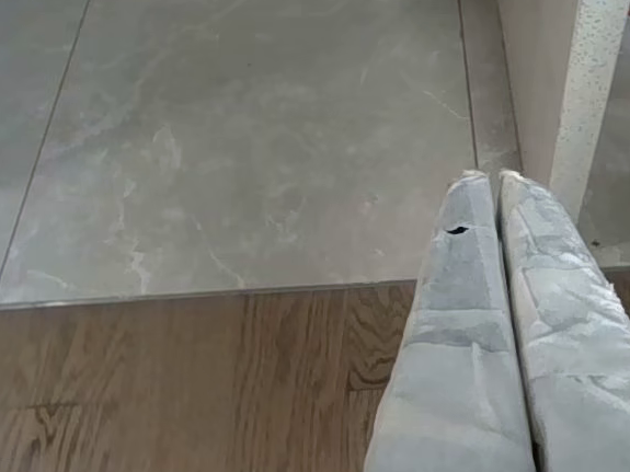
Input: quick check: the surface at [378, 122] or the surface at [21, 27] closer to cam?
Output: The surface at [378, 122]
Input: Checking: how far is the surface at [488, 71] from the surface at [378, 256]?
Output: 353mm
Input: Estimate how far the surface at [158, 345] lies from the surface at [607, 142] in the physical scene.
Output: 636mm
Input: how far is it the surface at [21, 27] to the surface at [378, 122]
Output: 627mm
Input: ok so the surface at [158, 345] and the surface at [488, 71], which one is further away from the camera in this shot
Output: The surface at [488, 71]
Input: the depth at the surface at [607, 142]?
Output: 931mm
